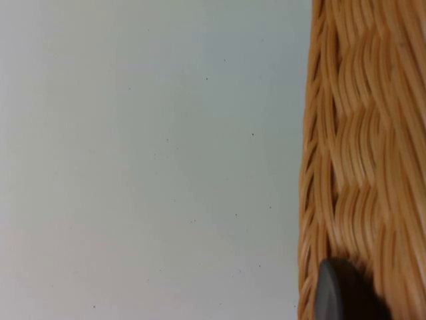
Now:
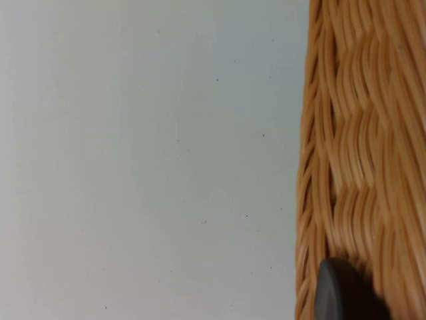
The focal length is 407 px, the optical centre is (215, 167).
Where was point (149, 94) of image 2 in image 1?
[139, 92]
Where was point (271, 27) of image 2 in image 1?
[262, 27]
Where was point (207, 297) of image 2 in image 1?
[197, 296]
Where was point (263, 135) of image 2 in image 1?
[254, 134]
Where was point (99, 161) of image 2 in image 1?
[89, 160]
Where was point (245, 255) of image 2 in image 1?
[235, 253]
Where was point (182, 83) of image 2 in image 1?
[172, 81]
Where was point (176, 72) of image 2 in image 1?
[167, 71]
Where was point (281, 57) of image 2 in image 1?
[271, 56]
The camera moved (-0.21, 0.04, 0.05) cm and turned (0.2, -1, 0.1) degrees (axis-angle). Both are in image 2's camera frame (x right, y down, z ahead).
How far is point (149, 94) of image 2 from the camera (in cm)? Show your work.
Match in image 1: (139, 92)
Lens distortion: small
Corrected for the turn = (139, 92) rotated by (-0.2, 1, -0.1) degrees = (146, 94)
Disparity in x = 146 − 149 = -3 px, too small to triangulate
Estimated depth ≈ 30.1 cm
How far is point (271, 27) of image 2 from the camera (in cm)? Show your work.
Match in image 1: (262, 27)
Lens distortion: small
Corrected for the turn = (262, 27) rotated by (-0.2, 1, -0.1) degrees = (269, 28)
Disparity in x = 269 − 271 = -2 px, too small to triangulate
Estimated depth ≈ 29.1 cm
